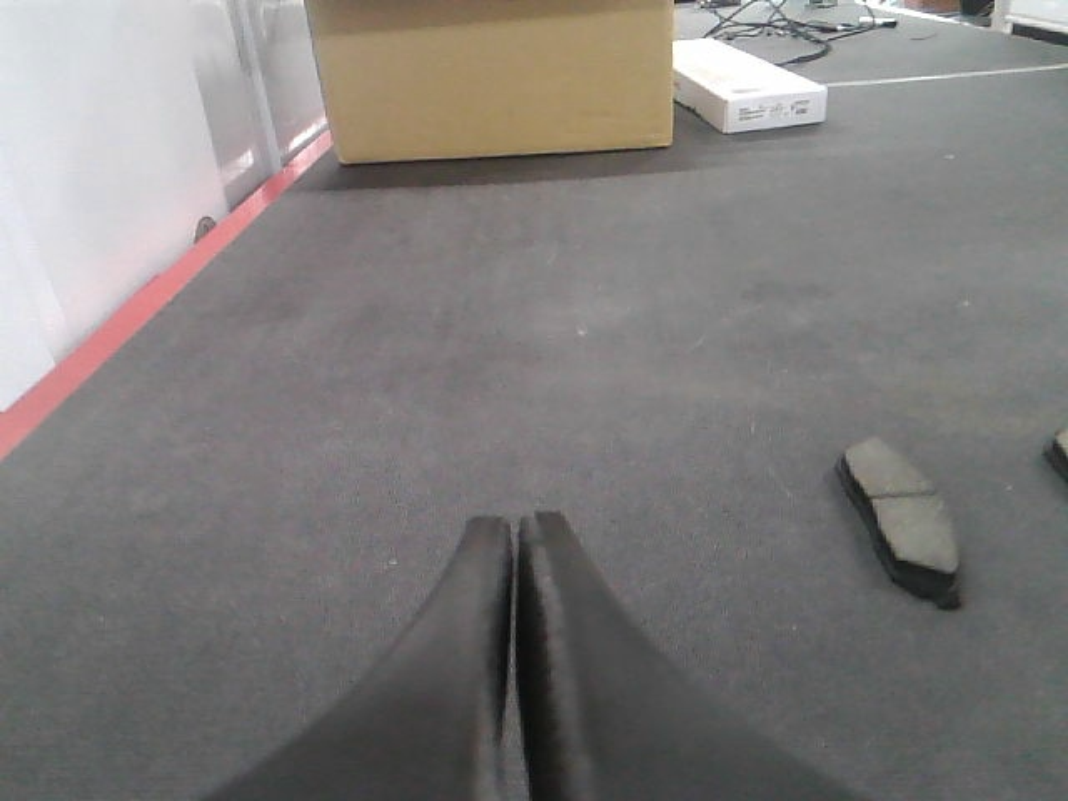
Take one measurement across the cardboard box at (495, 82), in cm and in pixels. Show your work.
Physical size: about 45.4 cm
Edges: (322, 82), (671, 82)
Size in the image = 671 - 322 = 349 px
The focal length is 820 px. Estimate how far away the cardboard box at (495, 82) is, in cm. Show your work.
Depth = focal length * physical size / size in the image = 820 * 45.4 / 349 = 106.7 cm
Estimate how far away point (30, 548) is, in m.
0.44
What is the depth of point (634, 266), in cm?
72.7
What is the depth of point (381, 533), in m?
0.43
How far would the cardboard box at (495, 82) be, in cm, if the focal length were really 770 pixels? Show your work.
Depth = focal length * physical size / size in the image = 770 * 45.4 / 349 = 100.2 cm
